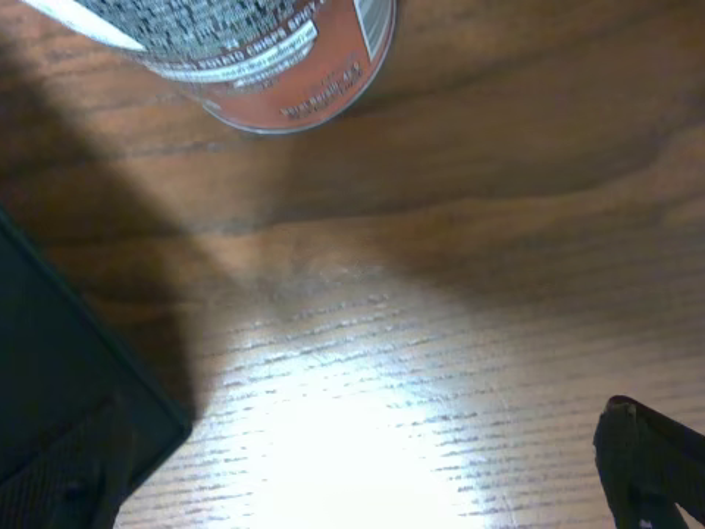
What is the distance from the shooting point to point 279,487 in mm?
150

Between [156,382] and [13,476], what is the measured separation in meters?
0.088

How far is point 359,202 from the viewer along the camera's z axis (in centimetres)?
14.0

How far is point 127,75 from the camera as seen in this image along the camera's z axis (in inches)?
5.74

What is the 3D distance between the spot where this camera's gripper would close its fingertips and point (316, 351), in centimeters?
5.3

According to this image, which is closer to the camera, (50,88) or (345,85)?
(345,85)

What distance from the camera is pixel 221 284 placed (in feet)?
0.484

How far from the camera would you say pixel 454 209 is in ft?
0.448

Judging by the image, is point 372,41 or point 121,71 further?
point 121,71

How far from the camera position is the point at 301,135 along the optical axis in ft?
0.461

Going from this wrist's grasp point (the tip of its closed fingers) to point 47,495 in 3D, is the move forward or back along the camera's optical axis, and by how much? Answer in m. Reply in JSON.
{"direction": "back", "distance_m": 0.022}

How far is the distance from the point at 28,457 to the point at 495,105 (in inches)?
5.11

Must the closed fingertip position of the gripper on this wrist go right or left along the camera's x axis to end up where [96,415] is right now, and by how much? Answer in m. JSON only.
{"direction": "left", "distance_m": 0.047}

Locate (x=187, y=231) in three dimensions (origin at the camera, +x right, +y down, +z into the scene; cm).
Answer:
(-5.1, -1.0, 14.7)

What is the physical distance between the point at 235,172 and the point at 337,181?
31 mm

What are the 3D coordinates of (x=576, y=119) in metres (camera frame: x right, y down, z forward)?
(0.062, -0.040, 0.130)

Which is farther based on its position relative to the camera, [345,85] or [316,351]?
[316,351]

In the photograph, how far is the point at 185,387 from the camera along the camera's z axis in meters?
0.152

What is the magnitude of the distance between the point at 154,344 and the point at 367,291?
7.0cm

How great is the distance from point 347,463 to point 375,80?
11.5 centimetres

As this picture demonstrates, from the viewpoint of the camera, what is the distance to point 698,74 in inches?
4.92

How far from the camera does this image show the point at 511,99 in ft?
0.433

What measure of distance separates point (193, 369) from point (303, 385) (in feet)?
0.117

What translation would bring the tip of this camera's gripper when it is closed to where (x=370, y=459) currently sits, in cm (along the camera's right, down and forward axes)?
(0.4, 2.5, 5.1)

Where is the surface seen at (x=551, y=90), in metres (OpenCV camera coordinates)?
(0.055, -0.048, 0.130)
